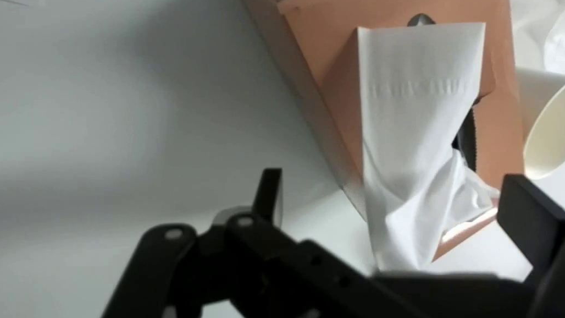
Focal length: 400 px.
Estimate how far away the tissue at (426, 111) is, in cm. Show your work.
True size ~ 11.4 cm
Edge pixels: (424, 24), (431, 261)
Size in the image = sqrt((431 - 424)**2 + (261 - 24)**2) = 237 px
Depth = focal length * true size / size in the image = 400 * 11.4 / 237 = 19.2 cm
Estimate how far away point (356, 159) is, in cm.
22.2
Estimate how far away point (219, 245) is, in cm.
11.2
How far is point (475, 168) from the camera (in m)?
0.265
